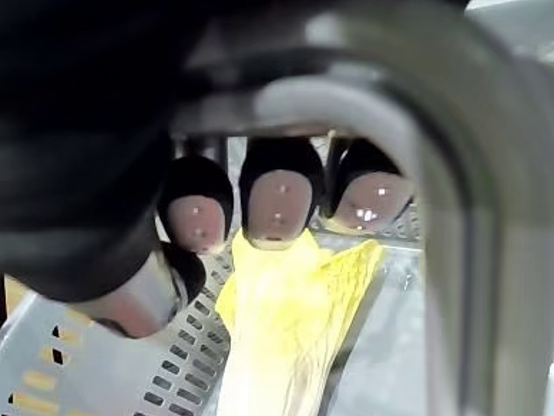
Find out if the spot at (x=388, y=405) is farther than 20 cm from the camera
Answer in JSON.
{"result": true}
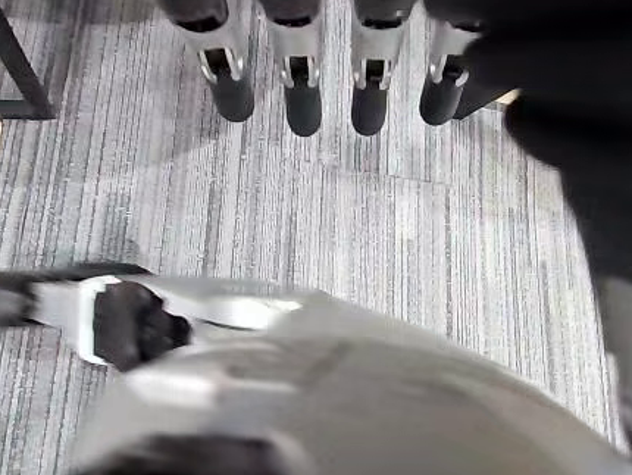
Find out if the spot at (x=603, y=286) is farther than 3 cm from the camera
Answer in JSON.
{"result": true}
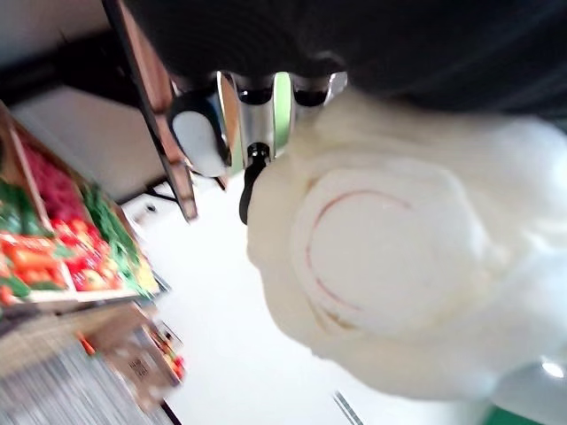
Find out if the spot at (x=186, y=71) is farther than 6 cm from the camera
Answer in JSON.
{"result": true}
